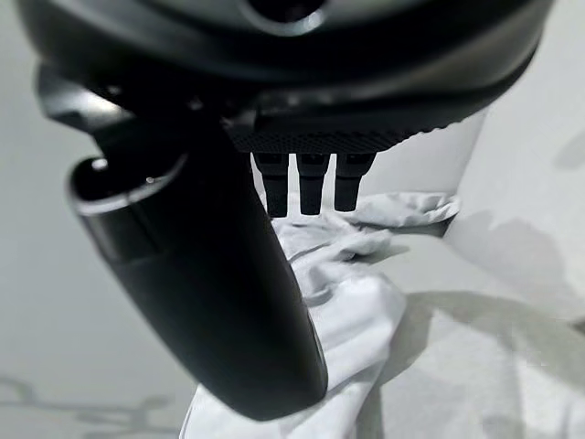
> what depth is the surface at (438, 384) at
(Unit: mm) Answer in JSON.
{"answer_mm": 217}
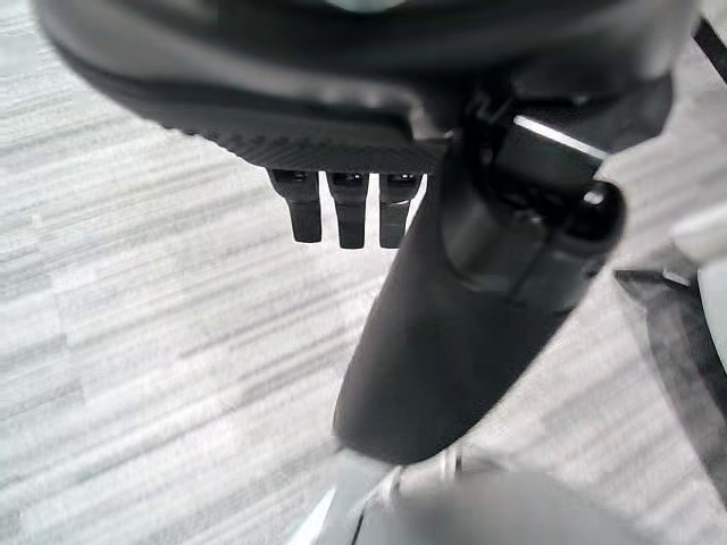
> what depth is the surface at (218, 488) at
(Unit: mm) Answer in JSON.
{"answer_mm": 466}
